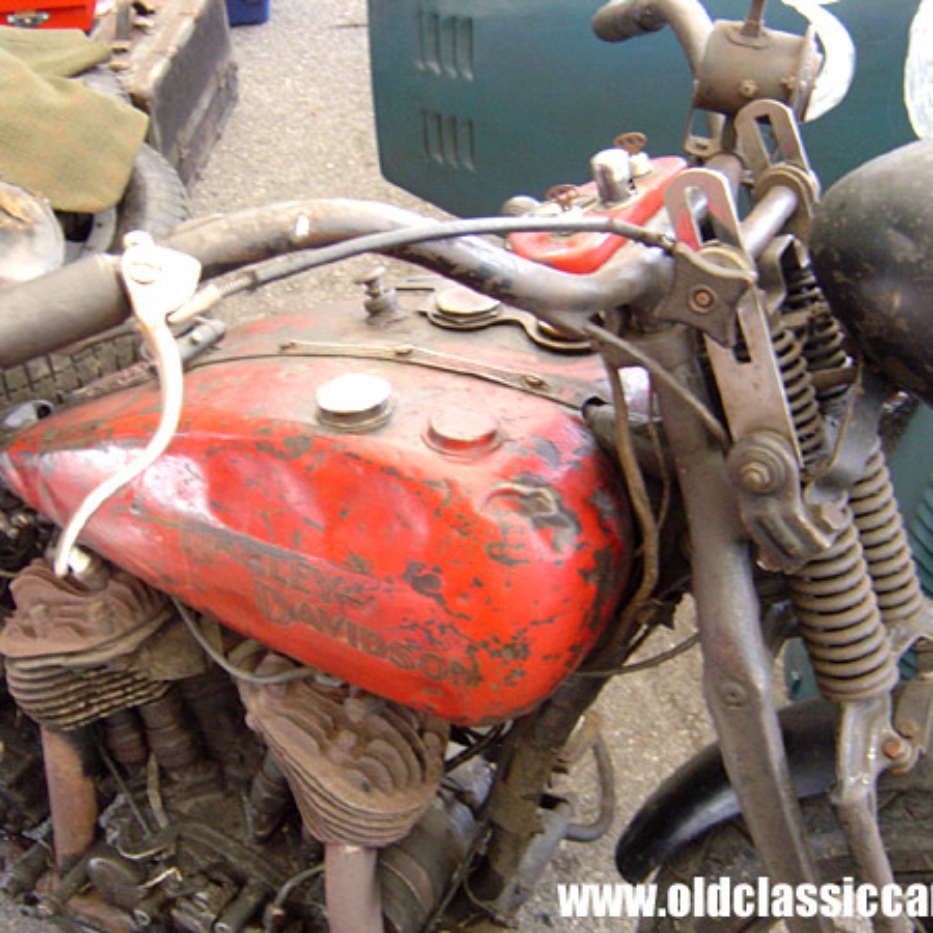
Based on this photo, what's the distance between the fuel tank filler cap near column 353, row 403 and the coil spring near column 842, row 623?
=> About 39.6 cm.
Along the viewing direction, how far away is the fuel tank filler cap near column 353, row 403?
=> About 116.9 cm.
How far is the brake lever near column 152, row 318 from where the picture was taken?
=> About 95.1 cm.
Now determine: the spot at column 204, row 739 or the spot at column 755, row 407, which is farther from the camera?
=> The spot at column 204, row 739.
Can you tell how far the coil spring near column 842, row 623 is from the camera?
=> About 112.6 cm.
Determine the distance from the spot at column 500, row 486 to the brake lever near column 152, row 318.
=> About 30.3 cm.
closer one? the spot at column 106, row 759 / the spot at column 500, row 486
=> The spot at column 500, row 486.
